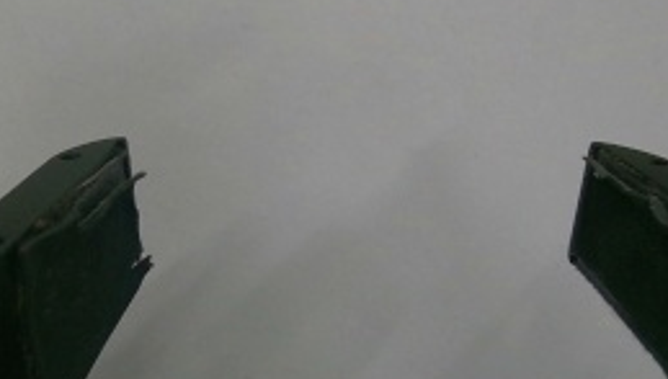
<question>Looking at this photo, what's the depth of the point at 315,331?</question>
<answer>Estimated at 12.3cm.</answer>
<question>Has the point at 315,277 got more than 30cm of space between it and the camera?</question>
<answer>No.</answer>
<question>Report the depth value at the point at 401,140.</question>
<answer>That's 14.9cm.</answer>
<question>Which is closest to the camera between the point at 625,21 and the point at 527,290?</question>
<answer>That's the point at 527,290.</answer>
